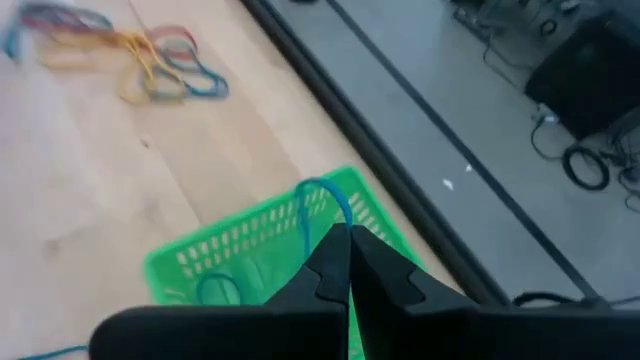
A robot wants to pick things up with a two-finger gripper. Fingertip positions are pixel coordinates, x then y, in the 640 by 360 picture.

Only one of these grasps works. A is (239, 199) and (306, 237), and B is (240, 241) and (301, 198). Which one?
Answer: A

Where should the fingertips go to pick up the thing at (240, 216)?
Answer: [[269, 180], [281, 260]]

